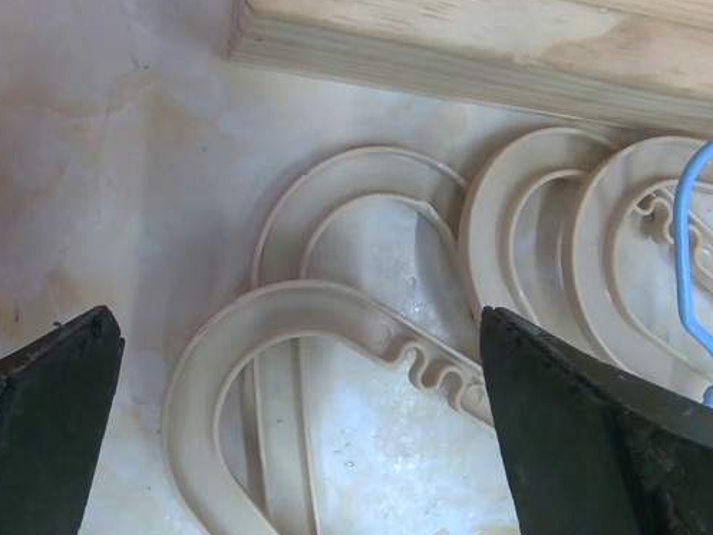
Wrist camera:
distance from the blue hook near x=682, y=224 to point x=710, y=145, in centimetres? 2.3 centimetres
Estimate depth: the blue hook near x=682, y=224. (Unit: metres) 0.180 metres
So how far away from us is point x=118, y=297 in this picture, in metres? 0.172 metres
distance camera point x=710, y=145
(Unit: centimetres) 17.8 centimetres
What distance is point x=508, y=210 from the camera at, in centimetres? 19.3 centimetres
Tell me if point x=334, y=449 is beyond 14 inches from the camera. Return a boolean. false
